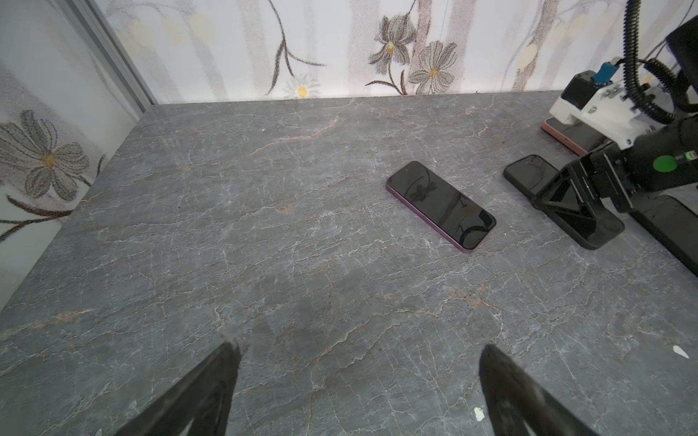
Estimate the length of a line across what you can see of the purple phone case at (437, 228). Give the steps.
True size ≈ 13.4 cm
Edges: (386, 187), (468, 252)
Apparent size = √((468 - 386)² + (252 - 187)²) = 105 px
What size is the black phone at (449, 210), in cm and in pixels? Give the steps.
True size ≈ 14.2 cm
Edges: (399, 169), (483, 238)
Apparent size = √((483 - 399)² + (238 - 169)²) = 109 px
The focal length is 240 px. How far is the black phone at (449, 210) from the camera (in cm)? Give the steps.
Distance from the camera = focal length × true size / apparent size = 240 × 14.2 / 109 = 31.3 cm
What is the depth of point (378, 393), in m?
0.216
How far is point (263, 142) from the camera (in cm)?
41.2
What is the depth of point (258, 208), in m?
0.331
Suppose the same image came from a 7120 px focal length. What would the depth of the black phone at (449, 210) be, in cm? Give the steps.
Distance from the camera = focal length × true size / apparent size = 7120 × 14.2 / 109 = 927.6 cm
